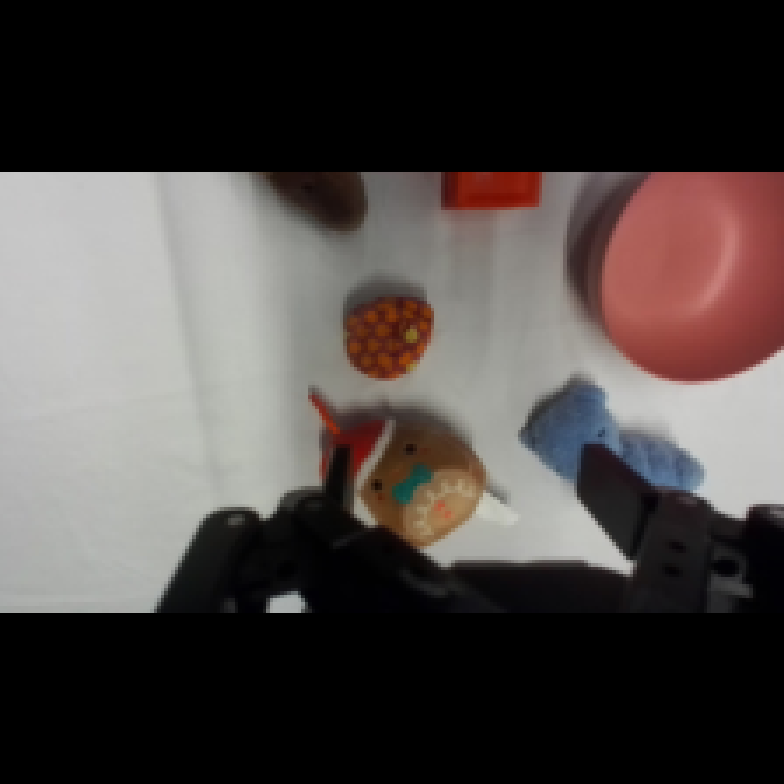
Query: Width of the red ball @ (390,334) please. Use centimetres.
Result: 6.3 cm
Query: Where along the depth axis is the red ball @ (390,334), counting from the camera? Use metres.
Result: 0.311 m
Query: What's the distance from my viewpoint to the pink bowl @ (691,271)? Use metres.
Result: 0.348 m
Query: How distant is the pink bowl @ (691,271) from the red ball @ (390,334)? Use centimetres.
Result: 25.6 cm
